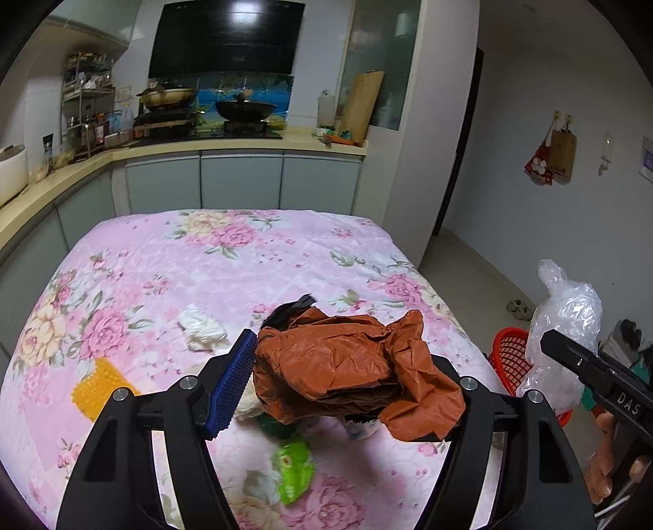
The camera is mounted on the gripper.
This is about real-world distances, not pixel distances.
The distance of point <139, 279> from point <194, 183> is about thirty-two inches.
As for point <155, 269> and point <258, 130>, the farther away is point <258, 130>.
The additional distance from the camera to point <255, 129>, beyond point <194, 183>, is eight inches.
Looking at point <496, 278> and point <150, 232>, the camera sits closer to point <150, 232>.
The distance from point <150, 232> to point <496, 278> is ninety-one inches.
Point <139, 279> is at a depth of eleven inches.
